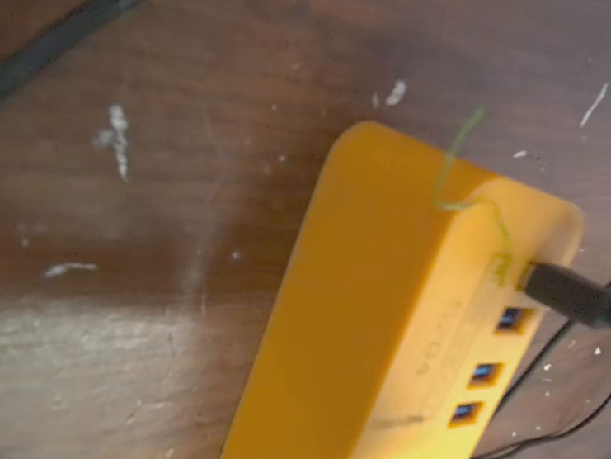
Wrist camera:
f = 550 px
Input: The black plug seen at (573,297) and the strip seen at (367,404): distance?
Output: 4.4 cm
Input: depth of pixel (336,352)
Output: 10.4 cm
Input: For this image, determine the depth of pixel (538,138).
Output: 15.5 cm
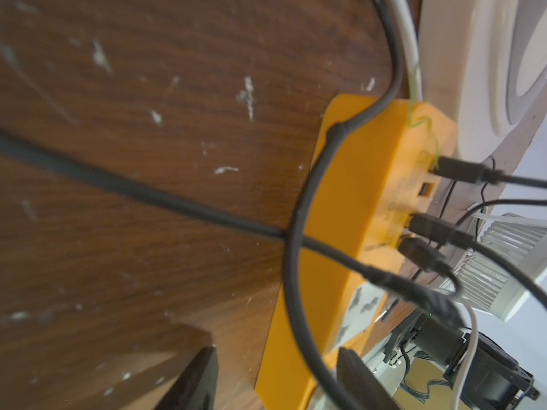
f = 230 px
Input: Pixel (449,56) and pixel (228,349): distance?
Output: 16.0 cm
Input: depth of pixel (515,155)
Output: 36.3 cm
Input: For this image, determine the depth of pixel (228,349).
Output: 10.7 cm
